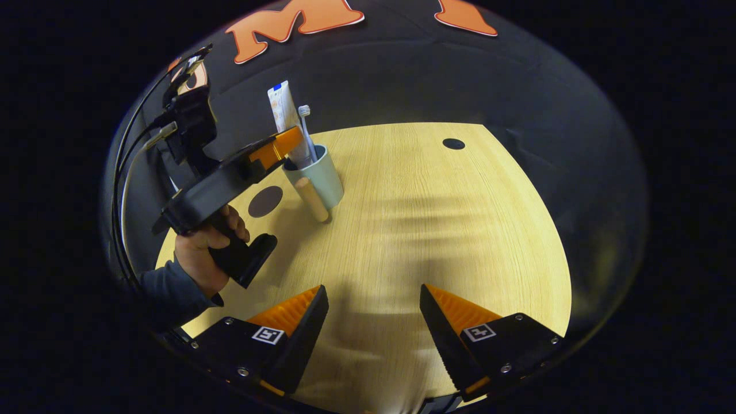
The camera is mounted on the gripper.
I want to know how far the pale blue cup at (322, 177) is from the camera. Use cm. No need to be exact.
Estimated at 26 cm.
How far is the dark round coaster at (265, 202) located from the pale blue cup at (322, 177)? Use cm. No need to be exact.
Straight line: 19 cm.
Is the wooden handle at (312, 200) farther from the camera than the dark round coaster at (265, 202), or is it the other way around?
The dark round coaster is further away.
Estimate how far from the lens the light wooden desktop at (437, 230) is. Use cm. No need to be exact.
25 cm or so.
